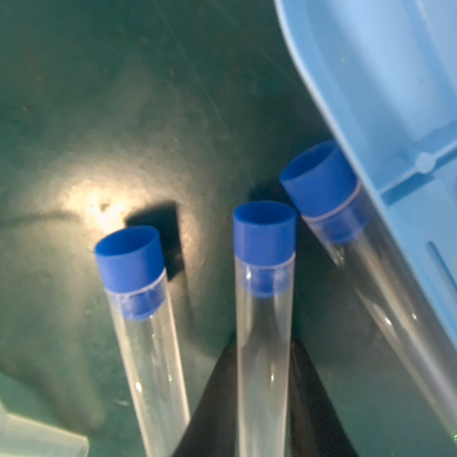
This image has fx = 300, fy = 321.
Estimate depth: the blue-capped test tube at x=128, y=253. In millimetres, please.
71 mm.
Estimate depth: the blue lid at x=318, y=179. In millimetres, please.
67 mm.
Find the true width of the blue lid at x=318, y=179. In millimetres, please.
15 mm.
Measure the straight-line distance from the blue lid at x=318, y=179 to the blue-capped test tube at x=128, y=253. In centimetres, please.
4.7 cm.
